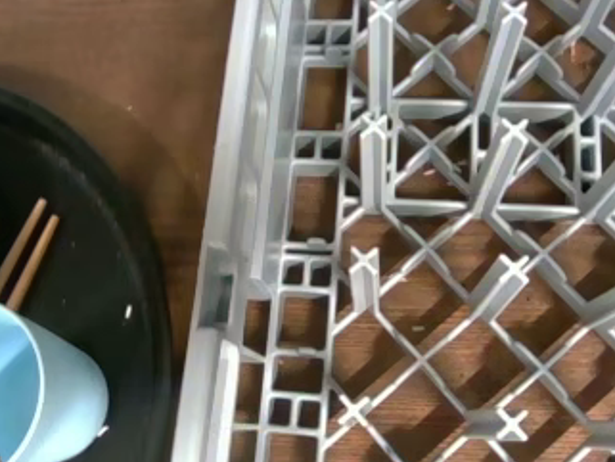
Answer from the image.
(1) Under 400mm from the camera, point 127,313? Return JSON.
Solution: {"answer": true}
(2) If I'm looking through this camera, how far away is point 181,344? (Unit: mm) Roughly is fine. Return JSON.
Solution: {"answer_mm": 323}
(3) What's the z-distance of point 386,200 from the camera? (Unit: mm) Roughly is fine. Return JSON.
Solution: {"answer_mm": 312}
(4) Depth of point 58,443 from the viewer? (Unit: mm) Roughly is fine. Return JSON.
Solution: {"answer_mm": 259}
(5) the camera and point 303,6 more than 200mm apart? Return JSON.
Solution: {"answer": true}
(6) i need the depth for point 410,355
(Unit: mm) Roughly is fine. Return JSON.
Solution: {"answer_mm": 287}
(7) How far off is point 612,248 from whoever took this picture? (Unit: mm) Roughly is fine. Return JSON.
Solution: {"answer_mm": 310}
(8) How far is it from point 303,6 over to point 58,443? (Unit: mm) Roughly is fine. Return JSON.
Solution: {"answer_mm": 256}
